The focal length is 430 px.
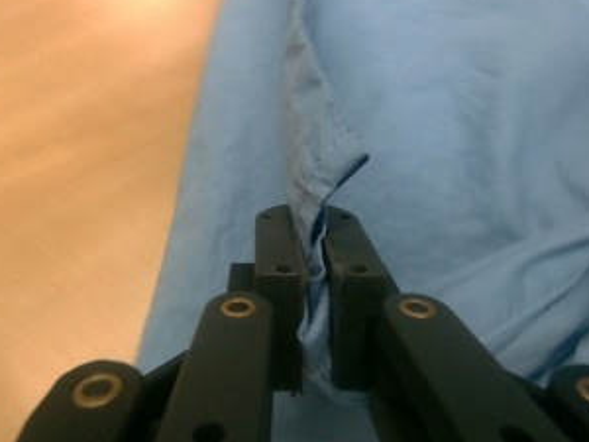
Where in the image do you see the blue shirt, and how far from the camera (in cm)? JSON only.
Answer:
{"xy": [454, 114], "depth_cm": 11.7}

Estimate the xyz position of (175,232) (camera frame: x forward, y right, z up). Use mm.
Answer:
(127, -36, -4)

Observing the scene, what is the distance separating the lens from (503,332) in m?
0.093

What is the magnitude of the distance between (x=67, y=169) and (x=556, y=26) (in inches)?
6.41

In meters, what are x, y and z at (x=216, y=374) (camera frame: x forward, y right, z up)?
(0.058, -0.011, -0.021)

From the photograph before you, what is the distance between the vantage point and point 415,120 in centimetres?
11.7

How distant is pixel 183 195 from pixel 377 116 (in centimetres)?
6.4

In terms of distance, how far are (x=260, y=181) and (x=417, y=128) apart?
0.146 ft

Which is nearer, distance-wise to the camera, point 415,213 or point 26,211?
point 415,213

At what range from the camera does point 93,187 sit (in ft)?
0.469

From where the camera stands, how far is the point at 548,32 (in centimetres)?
12.9

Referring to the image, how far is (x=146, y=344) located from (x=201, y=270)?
0.025 meters

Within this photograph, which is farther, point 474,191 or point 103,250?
point 103,250

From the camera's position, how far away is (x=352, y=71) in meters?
0.127

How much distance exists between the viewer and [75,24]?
0.170 metres

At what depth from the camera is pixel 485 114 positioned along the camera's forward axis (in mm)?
116

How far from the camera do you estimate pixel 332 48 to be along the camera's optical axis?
131 mm

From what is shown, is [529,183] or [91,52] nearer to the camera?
[529,183]
